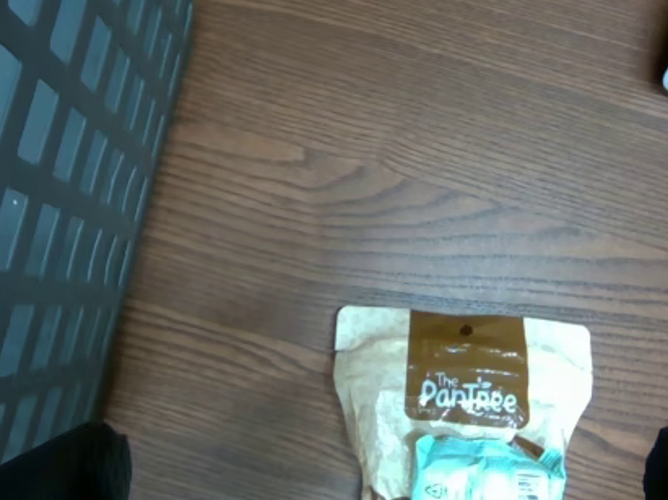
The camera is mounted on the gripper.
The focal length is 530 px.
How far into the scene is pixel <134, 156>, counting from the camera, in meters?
Maybe 0.271 m.

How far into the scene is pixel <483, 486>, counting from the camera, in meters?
Maybe 0.262 m.

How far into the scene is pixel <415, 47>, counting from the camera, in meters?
Maybe 0.358 m.

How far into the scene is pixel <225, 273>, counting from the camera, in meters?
Maybe 0.339 m.

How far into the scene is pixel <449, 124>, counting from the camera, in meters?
Maybe 0.349 m.

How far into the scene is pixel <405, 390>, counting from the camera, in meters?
Maybe 0.292 m.

